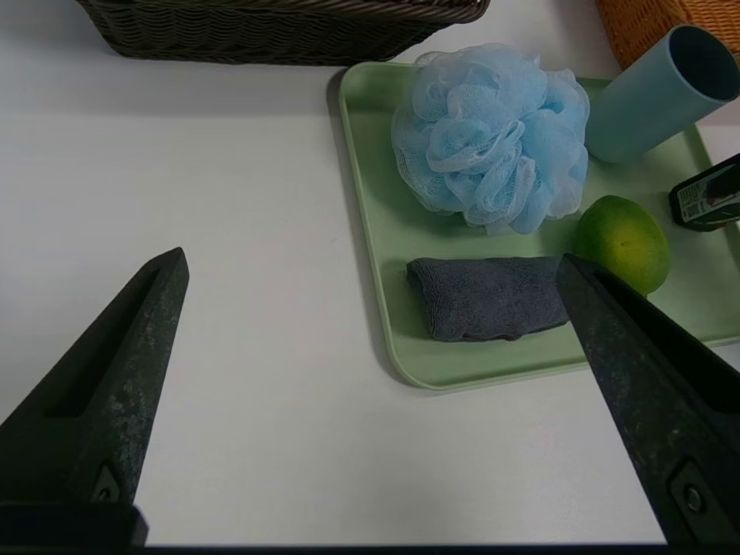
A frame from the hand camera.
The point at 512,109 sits 308 mm from the camera.
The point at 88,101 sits 332 mm from the camera.
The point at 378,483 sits 316 mm from the camera.
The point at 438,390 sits 336 mm from the camera.
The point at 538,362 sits 383 mm from the camera.
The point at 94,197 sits 312 mm from the camera.
